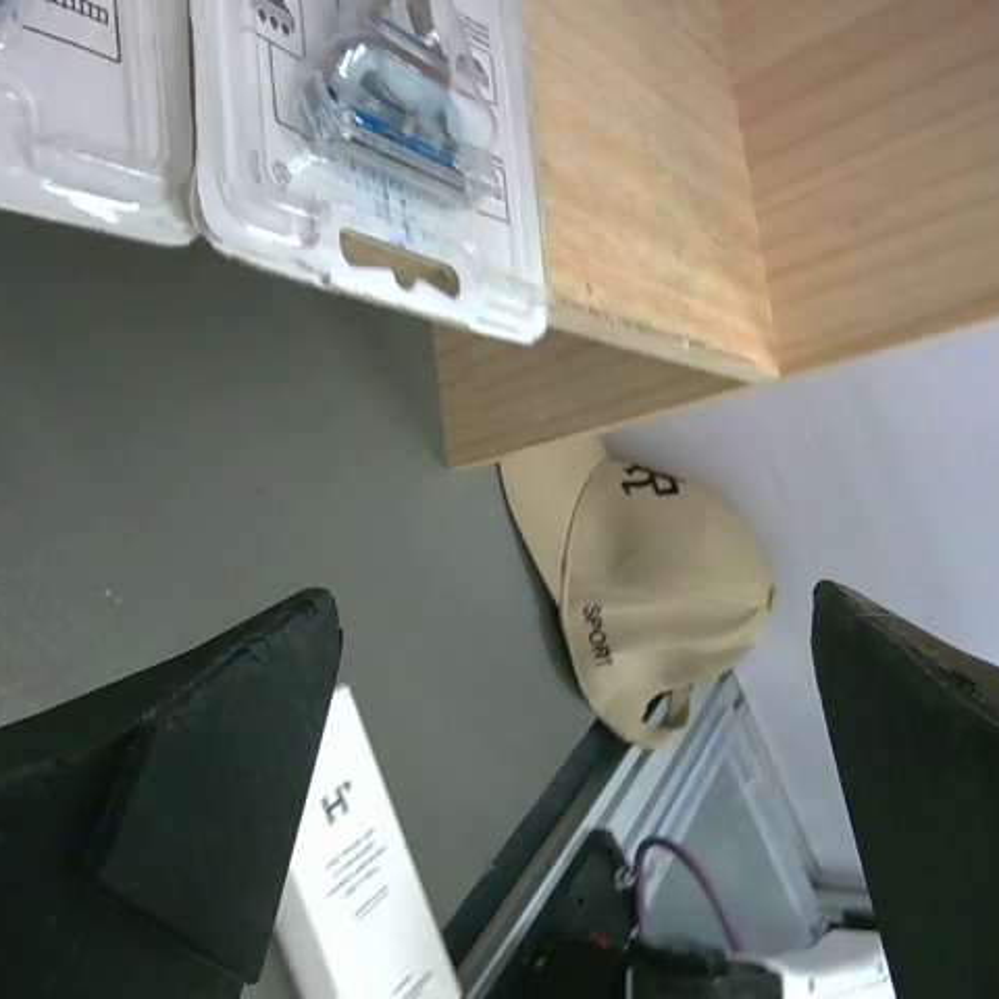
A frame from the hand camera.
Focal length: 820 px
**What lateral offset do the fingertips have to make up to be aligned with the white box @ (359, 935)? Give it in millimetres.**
91 left

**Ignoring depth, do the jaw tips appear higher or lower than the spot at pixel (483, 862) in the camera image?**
higher

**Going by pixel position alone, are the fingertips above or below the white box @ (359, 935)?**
above

